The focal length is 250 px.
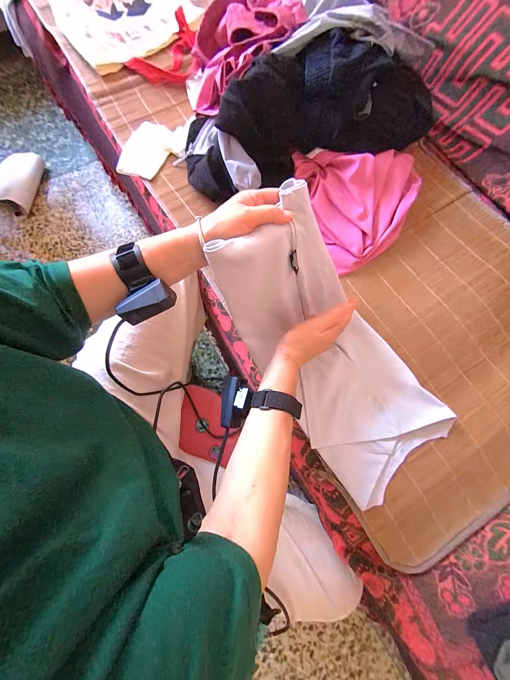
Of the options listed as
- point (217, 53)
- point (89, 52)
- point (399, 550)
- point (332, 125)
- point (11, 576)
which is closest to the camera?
point (11, 576)

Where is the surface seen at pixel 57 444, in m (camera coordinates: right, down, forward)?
(-0.173, 0.092, 0.220)

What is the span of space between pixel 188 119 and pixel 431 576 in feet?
3.285

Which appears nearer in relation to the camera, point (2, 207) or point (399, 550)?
point (399, 550)

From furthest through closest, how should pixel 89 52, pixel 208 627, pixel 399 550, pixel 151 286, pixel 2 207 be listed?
pixel 2 207 → pixel 89 52 → pixel 399 550 → pixel 151 286 → pixel 208 627

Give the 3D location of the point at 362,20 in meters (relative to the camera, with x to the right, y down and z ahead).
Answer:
(0.200, -0.593, 0.481)

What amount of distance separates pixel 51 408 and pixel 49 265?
172 mm

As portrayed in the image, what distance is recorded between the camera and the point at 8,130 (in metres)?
1.109

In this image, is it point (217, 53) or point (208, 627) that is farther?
point (217, 53)

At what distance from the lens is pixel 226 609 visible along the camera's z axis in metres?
0.173

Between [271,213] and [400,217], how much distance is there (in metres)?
0.351

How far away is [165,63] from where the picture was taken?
65.0 centimetres

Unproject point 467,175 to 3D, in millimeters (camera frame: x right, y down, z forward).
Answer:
(496, -385, 603)

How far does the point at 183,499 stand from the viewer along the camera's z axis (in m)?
0.311

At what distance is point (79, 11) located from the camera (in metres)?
0.635

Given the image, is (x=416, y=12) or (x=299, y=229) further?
(x=416, y=12)

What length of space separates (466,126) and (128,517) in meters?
0.919

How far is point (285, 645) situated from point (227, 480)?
32.45 inches

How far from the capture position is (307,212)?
327 mm

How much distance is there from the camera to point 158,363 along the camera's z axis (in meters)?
0.478

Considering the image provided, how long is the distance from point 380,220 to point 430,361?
29.0 centimetres

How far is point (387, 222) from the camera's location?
0.509m

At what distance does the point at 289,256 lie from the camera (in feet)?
1.126
